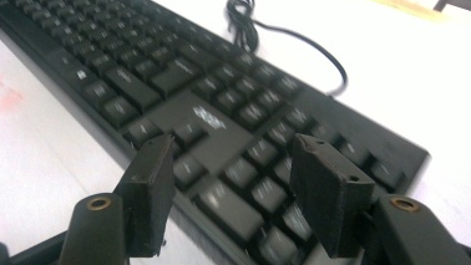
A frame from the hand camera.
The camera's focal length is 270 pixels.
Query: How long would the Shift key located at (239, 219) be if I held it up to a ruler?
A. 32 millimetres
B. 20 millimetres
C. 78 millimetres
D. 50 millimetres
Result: A
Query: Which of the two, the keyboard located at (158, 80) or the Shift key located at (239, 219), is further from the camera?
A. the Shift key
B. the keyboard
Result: B
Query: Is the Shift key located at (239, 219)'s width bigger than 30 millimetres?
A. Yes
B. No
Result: B
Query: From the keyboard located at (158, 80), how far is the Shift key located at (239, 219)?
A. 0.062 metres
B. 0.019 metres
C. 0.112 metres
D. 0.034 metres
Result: C
